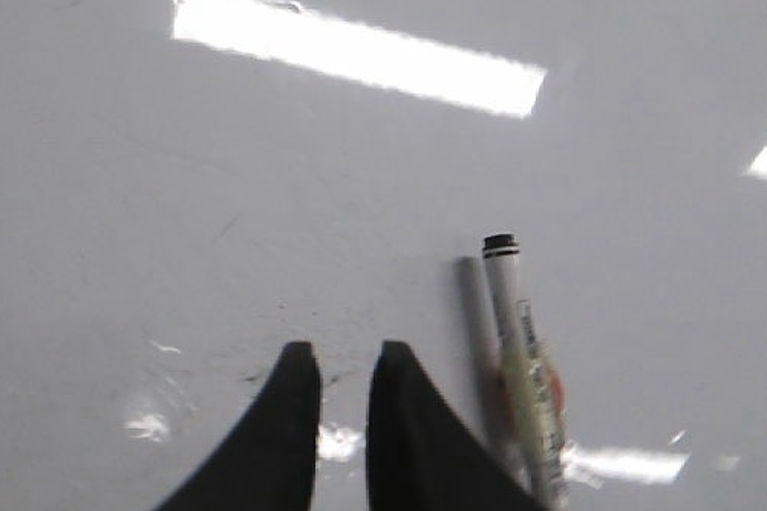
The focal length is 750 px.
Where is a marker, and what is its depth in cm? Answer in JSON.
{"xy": [527, 375], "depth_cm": 30.0}
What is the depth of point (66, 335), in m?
0.258
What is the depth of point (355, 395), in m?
0.294
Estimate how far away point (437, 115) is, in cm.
33.4
